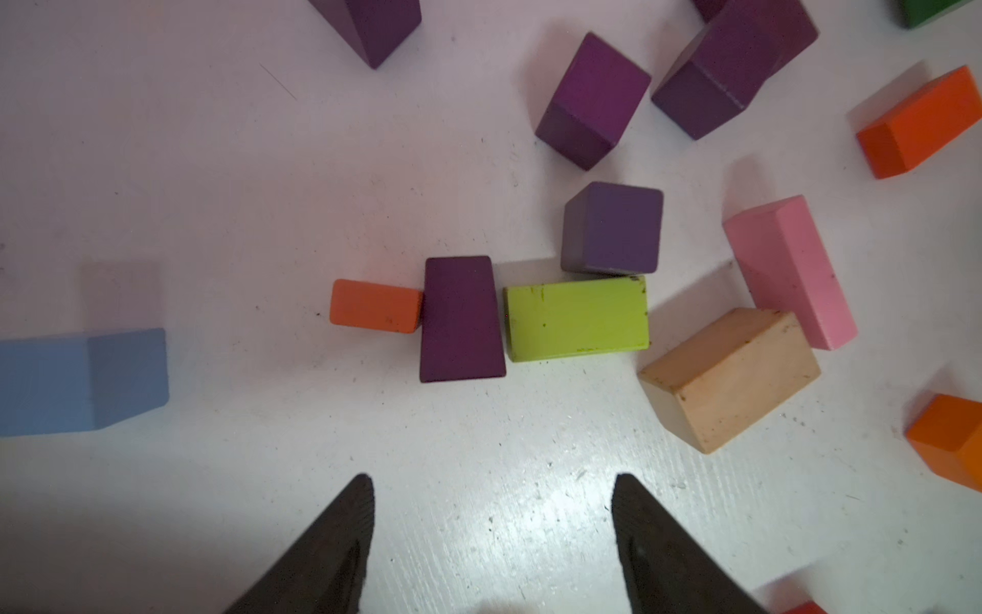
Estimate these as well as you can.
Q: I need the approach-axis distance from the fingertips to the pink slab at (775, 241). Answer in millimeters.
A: Roughly 77 millimeters ahead of the tips.
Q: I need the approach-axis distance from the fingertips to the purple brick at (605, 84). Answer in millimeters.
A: Roughly 86 millimeters ahead of the tips.
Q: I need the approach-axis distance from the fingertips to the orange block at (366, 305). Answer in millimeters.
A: Roughly 44 millimeters ahead of the tips.
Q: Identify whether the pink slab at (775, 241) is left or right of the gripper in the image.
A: Right, judging by the image.
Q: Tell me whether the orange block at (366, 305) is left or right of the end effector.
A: I'd say left.
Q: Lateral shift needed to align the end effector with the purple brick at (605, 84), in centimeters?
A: 4.2 centimeters right.
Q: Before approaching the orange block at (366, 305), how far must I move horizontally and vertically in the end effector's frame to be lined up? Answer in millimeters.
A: It's 44 millimeters left and 32 millimeters up.
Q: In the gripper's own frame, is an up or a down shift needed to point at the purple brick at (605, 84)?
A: Shift up.
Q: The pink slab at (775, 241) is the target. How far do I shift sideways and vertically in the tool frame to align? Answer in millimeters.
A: It's 119 millimeters right and 44 millimeters up.
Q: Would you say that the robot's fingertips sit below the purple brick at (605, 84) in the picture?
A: Yes.
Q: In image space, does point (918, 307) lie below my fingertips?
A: No.
